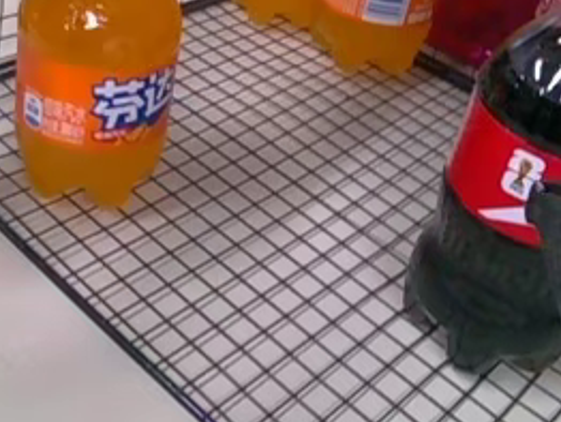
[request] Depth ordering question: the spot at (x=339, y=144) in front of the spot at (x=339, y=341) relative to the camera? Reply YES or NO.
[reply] NO
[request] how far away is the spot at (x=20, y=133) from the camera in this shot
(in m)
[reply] 0.322
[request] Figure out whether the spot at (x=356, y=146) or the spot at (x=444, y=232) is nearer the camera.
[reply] spot at (x=444, y=232)
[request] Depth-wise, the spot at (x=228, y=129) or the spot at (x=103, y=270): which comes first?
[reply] spot at (x=103, y=270)
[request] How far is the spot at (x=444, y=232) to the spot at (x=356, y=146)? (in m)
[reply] 0.122
